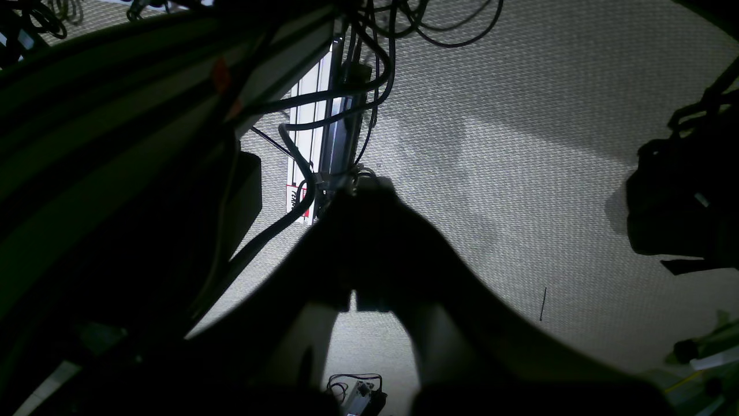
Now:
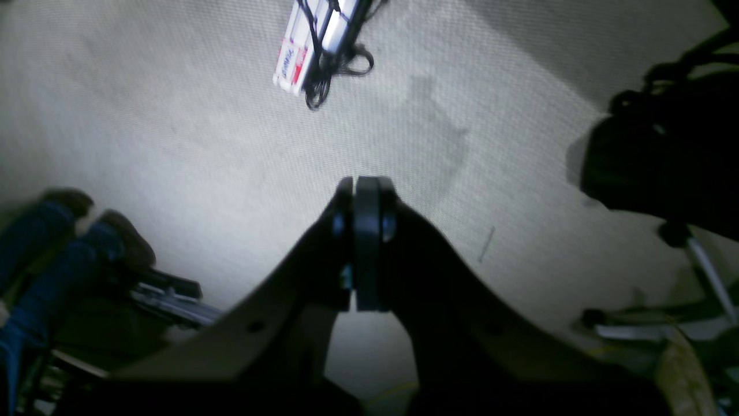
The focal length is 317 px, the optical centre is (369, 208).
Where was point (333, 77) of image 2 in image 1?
hidden
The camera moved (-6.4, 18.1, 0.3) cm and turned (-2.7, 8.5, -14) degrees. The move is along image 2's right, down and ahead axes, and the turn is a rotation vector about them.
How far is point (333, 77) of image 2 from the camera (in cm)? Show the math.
In image 1: hidden, so can't triangulate
Depth ≈ 61.9 cm
